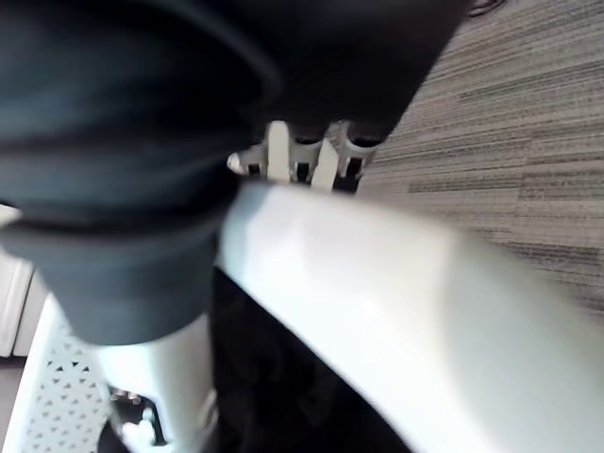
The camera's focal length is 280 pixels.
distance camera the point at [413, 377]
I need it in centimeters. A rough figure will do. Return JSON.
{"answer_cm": 6}
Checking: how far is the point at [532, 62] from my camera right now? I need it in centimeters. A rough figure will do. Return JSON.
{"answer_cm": 56}
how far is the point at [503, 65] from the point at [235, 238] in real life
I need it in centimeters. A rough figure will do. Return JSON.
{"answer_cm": 78}
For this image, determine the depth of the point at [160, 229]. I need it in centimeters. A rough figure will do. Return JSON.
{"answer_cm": 6}
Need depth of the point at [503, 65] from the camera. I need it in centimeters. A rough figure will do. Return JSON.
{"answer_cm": 60}
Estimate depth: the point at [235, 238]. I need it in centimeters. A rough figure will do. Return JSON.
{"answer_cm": 9}
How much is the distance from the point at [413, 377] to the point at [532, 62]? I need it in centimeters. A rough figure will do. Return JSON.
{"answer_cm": 76}
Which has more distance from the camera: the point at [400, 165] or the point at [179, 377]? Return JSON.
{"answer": "point at [400, 165]"}
